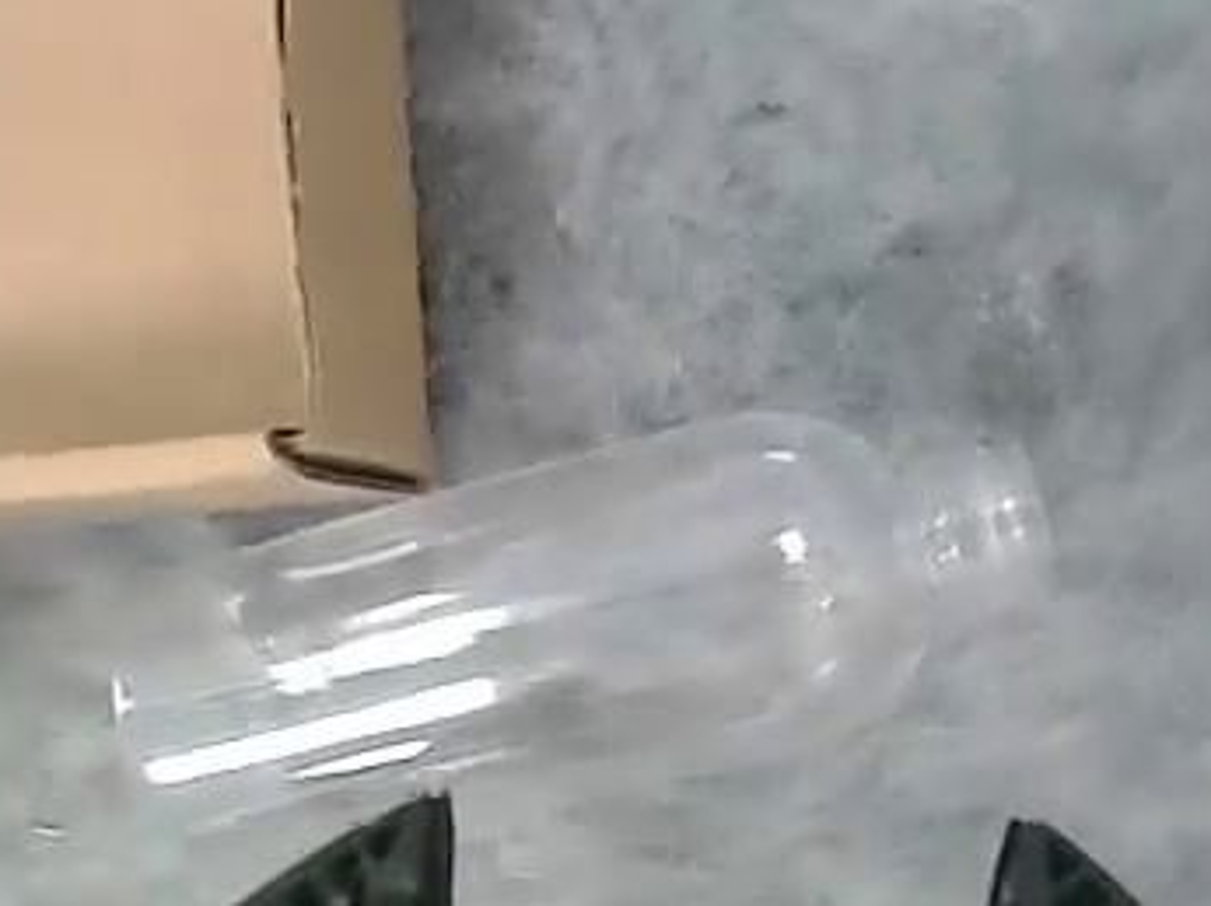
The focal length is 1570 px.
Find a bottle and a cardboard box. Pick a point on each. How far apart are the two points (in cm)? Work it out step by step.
Bottle: at (698, 599), depth ≈ 22.0 cm
Cardboard box: at (43, 155), depth ≈ 24.1 cm
Difference in the image plane ≈ 12.0 cm
Depth difference = 24.1 - 22.0 = 2.1 cm
Distance = sqrt(difference in the image plane^2 + depth difference^2) = sqrt(12.0^2 + 2.1^2) = 12.2 cm
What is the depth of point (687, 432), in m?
0.221
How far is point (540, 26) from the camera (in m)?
0.228
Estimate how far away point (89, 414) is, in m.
0.237
